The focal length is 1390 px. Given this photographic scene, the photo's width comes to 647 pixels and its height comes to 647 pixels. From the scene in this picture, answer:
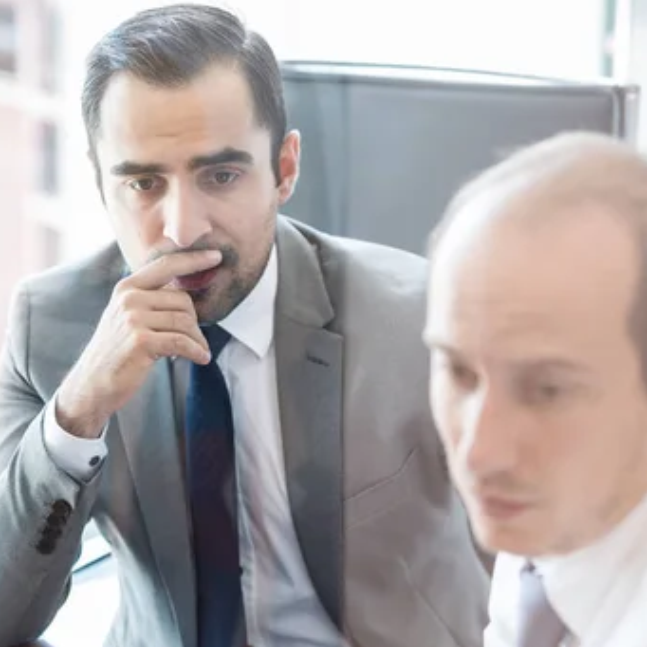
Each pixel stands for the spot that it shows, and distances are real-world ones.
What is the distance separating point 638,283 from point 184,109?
0.30 metres

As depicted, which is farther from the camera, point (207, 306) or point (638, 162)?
point (207, 306)

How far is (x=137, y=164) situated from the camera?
2.76 ft

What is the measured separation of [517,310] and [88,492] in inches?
13.0

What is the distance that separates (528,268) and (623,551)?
0.15 m

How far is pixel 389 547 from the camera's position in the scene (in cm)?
86

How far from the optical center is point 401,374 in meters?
0.80

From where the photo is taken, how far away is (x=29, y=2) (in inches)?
35.7

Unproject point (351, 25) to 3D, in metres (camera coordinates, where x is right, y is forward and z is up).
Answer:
(0.02, 0.88, 0.19)

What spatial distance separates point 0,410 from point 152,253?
15 cm

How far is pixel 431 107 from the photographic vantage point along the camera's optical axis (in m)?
0.85

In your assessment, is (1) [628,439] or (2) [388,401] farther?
(2) [388,401]

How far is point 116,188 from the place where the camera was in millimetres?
849

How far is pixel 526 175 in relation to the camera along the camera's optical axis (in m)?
0.71

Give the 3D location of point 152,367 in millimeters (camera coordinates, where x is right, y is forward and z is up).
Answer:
(-106, 856, -27)

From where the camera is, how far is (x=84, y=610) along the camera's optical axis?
910mm

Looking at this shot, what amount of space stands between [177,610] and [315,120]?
33cm

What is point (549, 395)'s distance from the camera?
2.22 ft

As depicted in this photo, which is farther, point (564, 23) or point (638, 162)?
point (564, 23)

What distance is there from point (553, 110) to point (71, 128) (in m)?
0.31

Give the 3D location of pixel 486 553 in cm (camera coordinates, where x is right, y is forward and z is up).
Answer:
(9, 76, -13)
